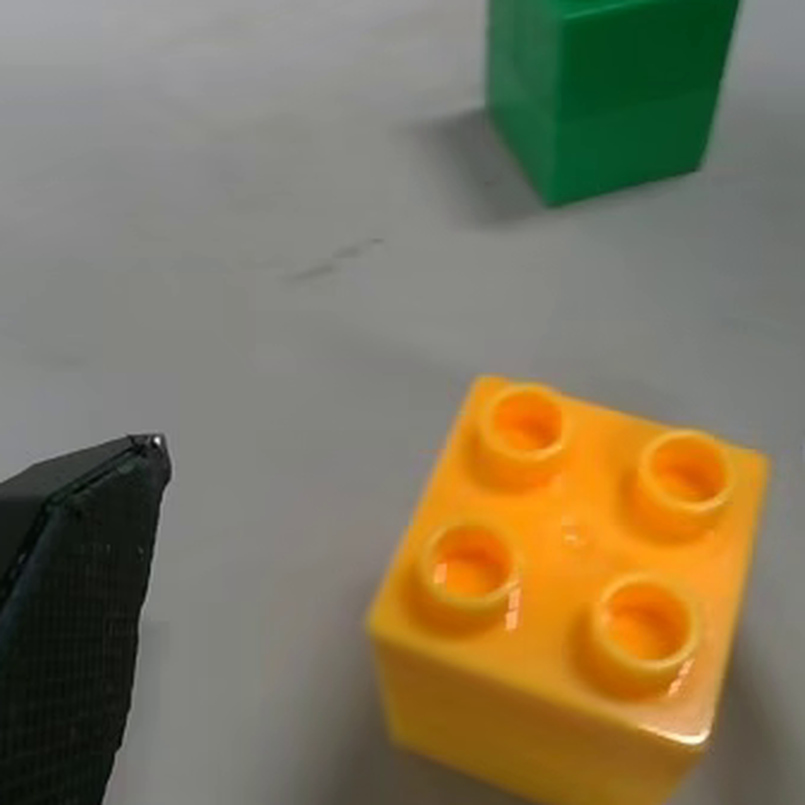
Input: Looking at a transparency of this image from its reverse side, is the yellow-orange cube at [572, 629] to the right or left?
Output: Left
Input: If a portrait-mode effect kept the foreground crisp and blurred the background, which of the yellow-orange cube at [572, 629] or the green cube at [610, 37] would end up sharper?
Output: The yellow-orange cube
